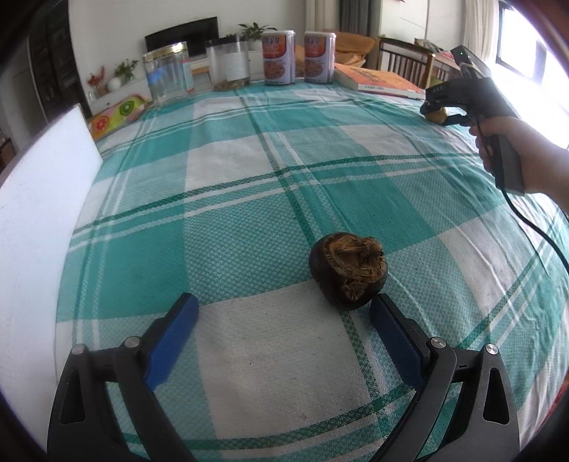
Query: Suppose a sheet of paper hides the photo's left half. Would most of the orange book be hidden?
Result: no
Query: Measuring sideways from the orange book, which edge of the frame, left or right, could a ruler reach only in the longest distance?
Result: left
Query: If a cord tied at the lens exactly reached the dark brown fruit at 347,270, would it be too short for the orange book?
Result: yes
